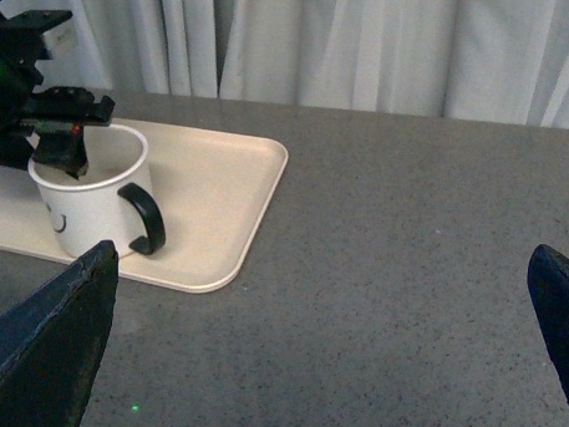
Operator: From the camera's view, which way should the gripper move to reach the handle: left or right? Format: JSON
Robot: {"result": "left"}
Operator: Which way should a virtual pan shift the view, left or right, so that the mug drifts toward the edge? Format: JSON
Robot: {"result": "right"}
